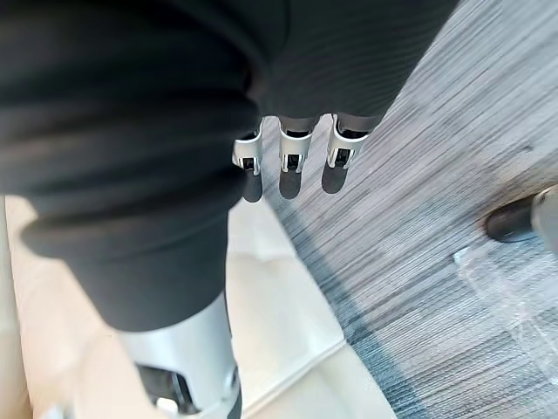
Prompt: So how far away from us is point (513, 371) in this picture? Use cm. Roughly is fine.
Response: I'd estimate 45 cm.

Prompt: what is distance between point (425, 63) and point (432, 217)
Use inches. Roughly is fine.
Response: It comes to 13 in.

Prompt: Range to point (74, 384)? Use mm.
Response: 400 mm from the camera.

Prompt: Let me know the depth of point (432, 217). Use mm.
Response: Depth: 524 mm.

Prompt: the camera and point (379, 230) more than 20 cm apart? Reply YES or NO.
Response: YES

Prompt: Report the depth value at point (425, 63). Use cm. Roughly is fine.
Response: 54 cm or so.

